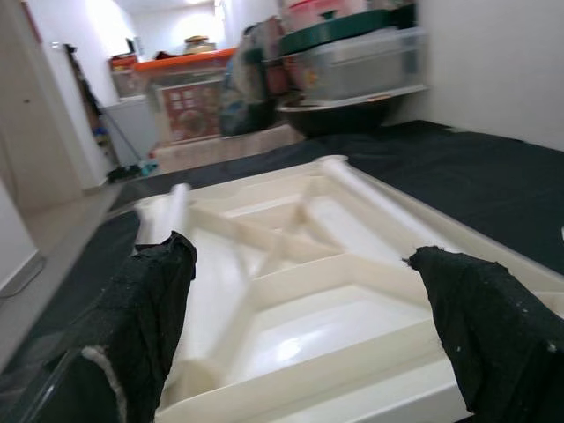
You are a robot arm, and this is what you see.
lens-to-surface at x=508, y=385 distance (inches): 3
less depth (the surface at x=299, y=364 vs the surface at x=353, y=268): surface at x=299, y=364
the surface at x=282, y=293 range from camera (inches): 14
